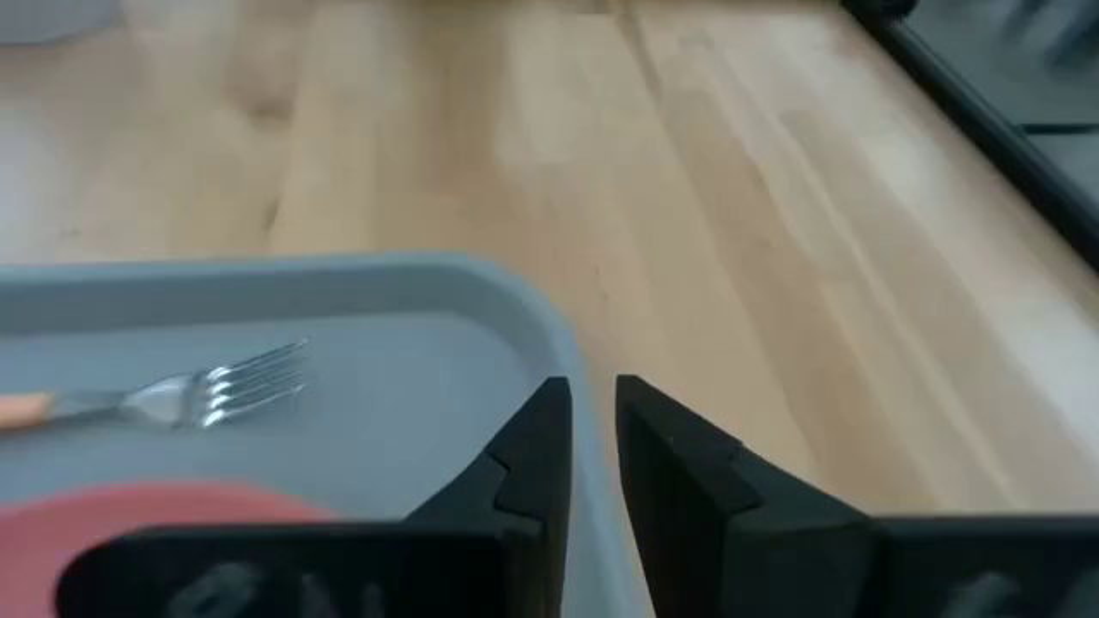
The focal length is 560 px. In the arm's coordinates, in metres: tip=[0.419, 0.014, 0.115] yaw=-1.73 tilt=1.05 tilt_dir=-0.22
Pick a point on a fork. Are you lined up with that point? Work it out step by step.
Fork: at (193, 400)
Spot straight below the gripper: (540, 571)
Gap right in the image ≈ -0.143 m
Gap up in the image ≈ 0.058 m
Image right, in the arm's axes = (cos(yaw), sin(yaw)) = (cos(-1.73), sin(-1.73)) = (-0.159, -0.987)
Image up, in the arm's axes = (-sin(yaw), cos(yaw)) = (0.987, -0.159)
Move = gap right * image right + gap up * image up = -0.143 * (-0.159, -0.987) + 0.058 * (0.987, -0.159) = (0.080, 0.132) m
Goal = tip + move = (0.419, 0.014) + (0.080, 0.132) = (0.499, 0.146) m
Distance to move = sqrt(0.080^2 + 0.132^2) = 0.154 m
Lined up (within 0.02 m)? 0.154 >= 0.02, so no
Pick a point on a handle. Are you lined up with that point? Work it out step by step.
Handle: at (31, 414)
Spot straight below the gripper: (540, 571)
Gap right in the image ≈ -0.194 m
Gap up in the image ≈ 0.045 m
Image right, in the arm's axes = (cos(yaw), sin(yaw)) = (cos(-1.73), sin(-1.73)) = (-0.159, -0.987)
Image up, in the arm's axes = (-sin(yaw), cos(yaw)) = (0.987, -0.159)
Move = gap right * image right + gap up * image up = -0.194 * (-0.159, -0.987) + 0.045 * (0.987, -0.159) = (0.075, 0.184) m
Goal = tip + move = (0.419, 0.014) + (0.075, 0.184) = (0.494, 0.198) m
Distance to move = sqrt(0.075^2 + 0.184^2) = 0.199 m
Lined up (within 0.02 m)? 0.199 >= 0.02, so no
